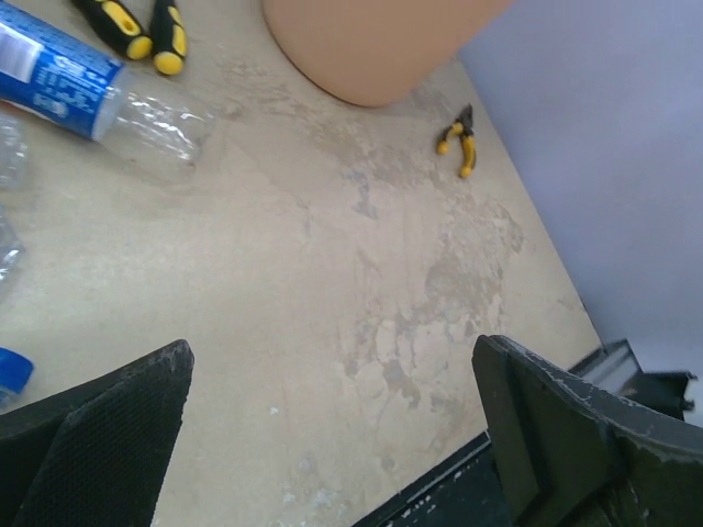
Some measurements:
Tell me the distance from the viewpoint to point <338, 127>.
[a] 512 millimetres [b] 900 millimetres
[a]
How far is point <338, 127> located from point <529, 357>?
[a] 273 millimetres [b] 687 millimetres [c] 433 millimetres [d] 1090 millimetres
[c]
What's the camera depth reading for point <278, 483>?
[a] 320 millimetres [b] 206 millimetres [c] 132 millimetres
[a]
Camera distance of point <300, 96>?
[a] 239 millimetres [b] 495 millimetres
[b]
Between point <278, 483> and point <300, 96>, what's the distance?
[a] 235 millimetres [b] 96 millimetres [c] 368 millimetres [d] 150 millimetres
[c]
